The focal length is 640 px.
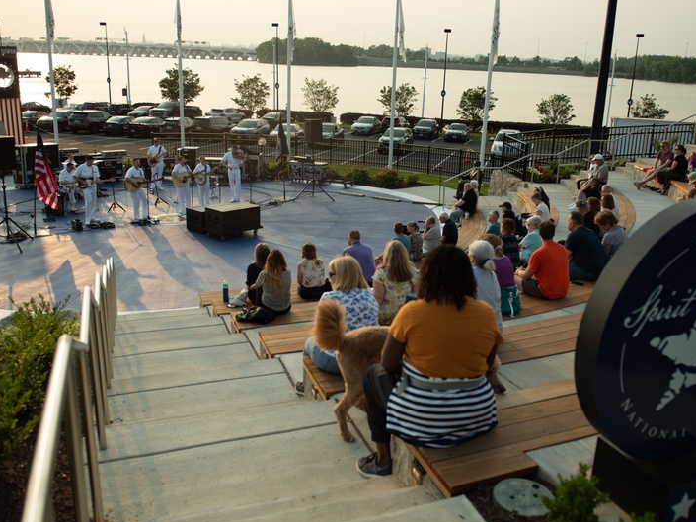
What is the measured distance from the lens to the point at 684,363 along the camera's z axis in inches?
139

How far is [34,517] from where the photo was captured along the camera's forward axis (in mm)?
1751

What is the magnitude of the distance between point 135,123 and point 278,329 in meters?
38.5

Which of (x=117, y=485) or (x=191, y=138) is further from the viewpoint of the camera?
(x=191, y=138)

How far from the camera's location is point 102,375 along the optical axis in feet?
17.9

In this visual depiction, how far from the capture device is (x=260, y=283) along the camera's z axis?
8940 millimetres

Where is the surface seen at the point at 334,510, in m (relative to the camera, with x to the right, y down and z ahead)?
(-0.08, 1.48, 3.80)

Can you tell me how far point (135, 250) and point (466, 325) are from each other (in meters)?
13.2

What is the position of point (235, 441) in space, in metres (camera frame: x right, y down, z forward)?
(-0.86, 1.38, 4.89)

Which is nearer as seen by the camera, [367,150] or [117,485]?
[117,485]

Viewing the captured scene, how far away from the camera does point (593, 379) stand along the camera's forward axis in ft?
10.6

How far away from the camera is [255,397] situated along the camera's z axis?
6.31 metres

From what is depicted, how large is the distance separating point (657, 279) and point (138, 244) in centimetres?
1477

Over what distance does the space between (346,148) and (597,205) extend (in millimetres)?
24164

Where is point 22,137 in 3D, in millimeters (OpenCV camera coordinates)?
(-13057, -4953, 25907)

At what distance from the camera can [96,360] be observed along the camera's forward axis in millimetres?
4623

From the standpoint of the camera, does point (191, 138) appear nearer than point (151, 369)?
No

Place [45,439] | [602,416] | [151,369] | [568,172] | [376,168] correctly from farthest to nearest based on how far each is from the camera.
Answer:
[376,168]
[568,172]
[151,369]
[602,416]
[45,439]

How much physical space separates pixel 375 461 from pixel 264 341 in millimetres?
3211

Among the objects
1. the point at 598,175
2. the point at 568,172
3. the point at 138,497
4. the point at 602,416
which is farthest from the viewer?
the point at 568,172

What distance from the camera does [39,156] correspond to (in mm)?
16012

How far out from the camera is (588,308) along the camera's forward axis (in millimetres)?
3302

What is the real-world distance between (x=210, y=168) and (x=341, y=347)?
18.7 metres
